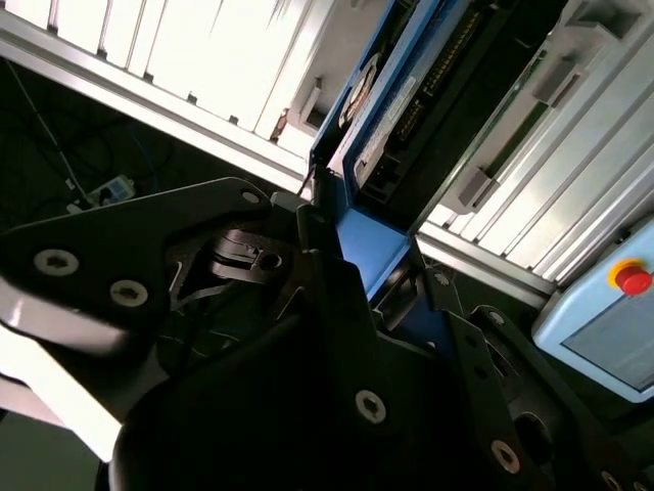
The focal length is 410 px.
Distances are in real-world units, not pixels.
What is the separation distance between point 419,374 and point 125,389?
0.185ft

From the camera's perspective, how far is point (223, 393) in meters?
0.064

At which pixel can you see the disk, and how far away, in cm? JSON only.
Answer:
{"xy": [383, 114], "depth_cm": 13.6}

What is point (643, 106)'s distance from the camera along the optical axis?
36.6 cm

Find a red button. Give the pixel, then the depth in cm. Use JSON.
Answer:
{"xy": [634, 277], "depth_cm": 39.6}

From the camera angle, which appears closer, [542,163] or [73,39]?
[73,39]

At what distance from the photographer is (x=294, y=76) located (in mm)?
349

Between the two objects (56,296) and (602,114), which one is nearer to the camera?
(56,296)

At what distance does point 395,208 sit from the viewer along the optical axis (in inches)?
4.96

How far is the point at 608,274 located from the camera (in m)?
0.417

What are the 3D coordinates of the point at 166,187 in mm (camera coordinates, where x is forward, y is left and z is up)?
(1272, 503, 176)

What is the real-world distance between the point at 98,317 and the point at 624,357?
0.594 m

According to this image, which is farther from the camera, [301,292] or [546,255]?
[546,255]

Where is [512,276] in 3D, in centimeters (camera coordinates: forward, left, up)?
(46.2, -21.5, -3.8)

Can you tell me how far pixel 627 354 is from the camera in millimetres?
481

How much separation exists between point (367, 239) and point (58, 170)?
1.402 meters

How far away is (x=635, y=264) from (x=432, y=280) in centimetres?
40.4

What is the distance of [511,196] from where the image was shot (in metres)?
0.410

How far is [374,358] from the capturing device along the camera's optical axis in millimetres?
75
